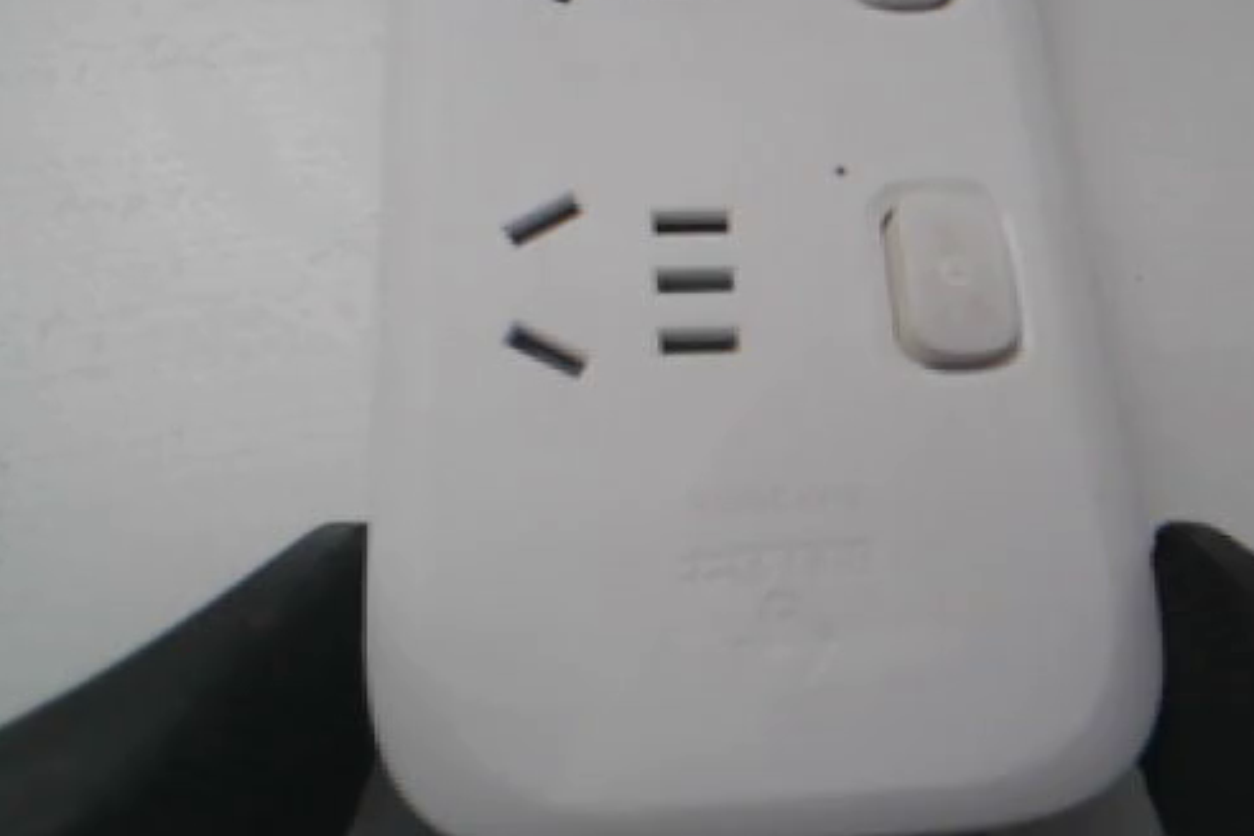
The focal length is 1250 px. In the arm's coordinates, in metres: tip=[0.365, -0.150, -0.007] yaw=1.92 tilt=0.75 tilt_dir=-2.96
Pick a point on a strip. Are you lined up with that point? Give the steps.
Strip: at (740, 416)
Going straight down, the gripper lands at: (775, 665)
Offset right in the image ≈ -0.004 m
Offset up in the image ≈ 0.022 m
Image right, in the arm's axes = (cos(yaw), sin(yaw)) = (cos(1.92), sin(1.92)) = (-0.342, 0.940)
Image up, in the arm's axes = (-sin(yaw), cos(yaw)) = (-0.940, -0.342)
Move = offset right × image right + offset up × image up = -0.004 × (-0.342, 0.940) + 0.022 × (-0.940, -0.342) = (-0.019, -0.011) m
Goal = tip + move = (0.365, -0.150) + (-0.019, -0.011) = (0.346, -0.161) m
Length of the move = √((-0.019)² + (-0.011)²) = 0.022 m
Lined up (within 0.02 m)? 0.022 ≥ 0.02, so no
